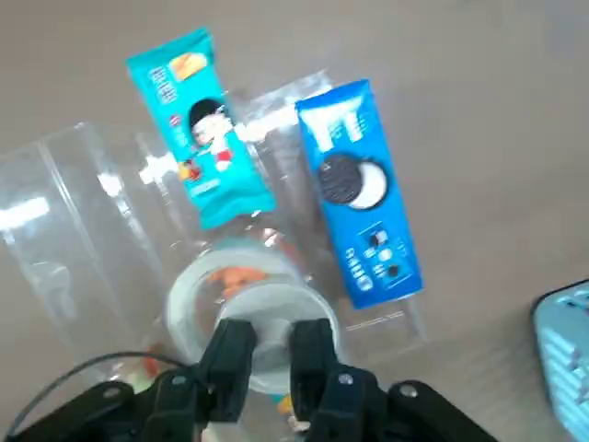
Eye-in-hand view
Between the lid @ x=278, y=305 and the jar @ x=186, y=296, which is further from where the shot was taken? The jar, it's more distant.
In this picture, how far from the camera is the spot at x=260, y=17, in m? 0.333 meters or so.
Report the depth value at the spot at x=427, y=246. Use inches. Estimated at 14.8 inches.
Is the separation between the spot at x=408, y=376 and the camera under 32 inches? yep
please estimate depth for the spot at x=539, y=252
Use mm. Maybe 381 millimeters.
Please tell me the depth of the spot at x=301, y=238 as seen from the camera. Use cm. I'd say 36.8 centimeters.
